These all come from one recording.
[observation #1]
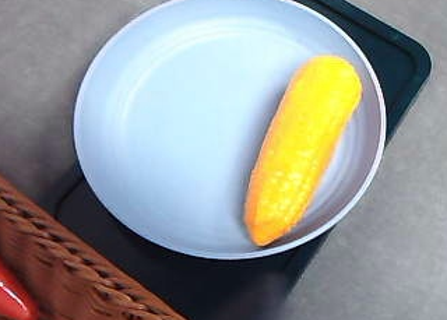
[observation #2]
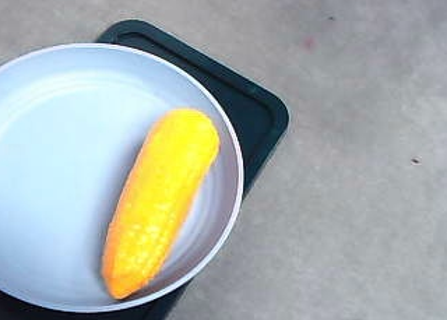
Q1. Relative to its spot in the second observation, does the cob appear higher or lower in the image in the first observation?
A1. higher

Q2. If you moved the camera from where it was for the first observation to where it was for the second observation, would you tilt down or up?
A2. up

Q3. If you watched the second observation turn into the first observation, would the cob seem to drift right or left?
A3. right

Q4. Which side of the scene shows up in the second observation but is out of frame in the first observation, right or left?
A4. right

